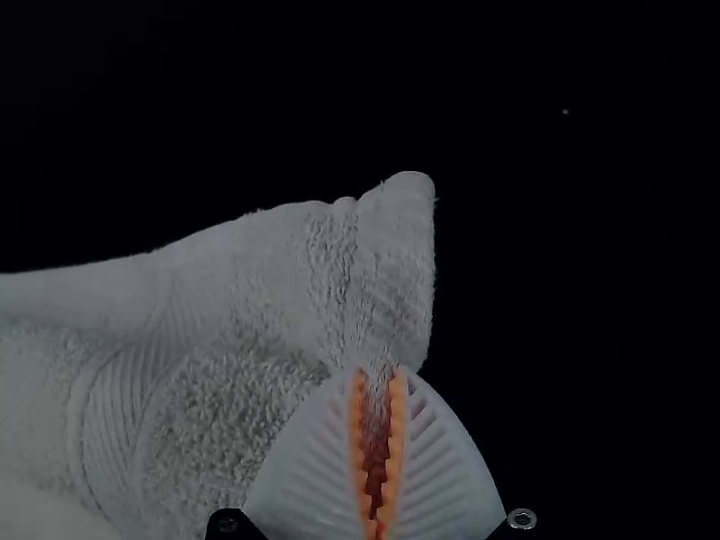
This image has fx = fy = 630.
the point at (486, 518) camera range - 90 mm
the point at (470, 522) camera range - 90 mm
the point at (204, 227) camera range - 275 mm
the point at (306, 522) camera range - 92 mm
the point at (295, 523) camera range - 92 mm
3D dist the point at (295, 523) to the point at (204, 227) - 204 mm
